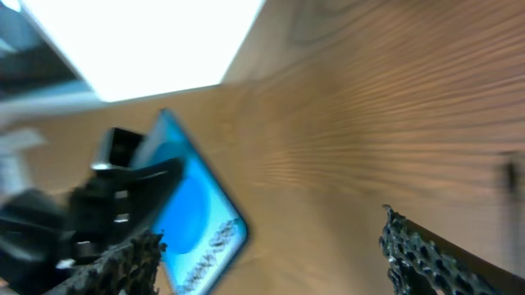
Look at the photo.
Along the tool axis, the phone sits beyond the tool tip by 0.068 m.
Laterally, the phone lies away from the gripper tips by 0.039 m to the left.
